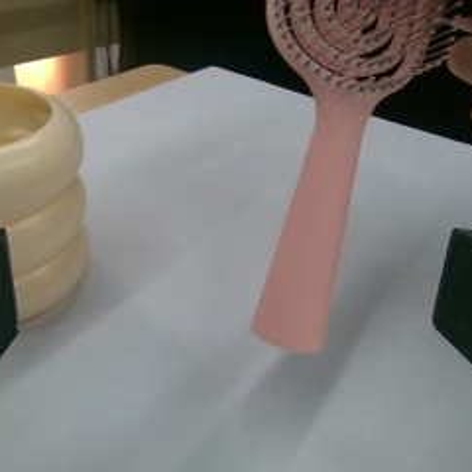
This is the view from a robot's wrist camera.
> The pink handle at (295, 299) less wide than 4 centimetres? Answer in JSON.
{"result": true}
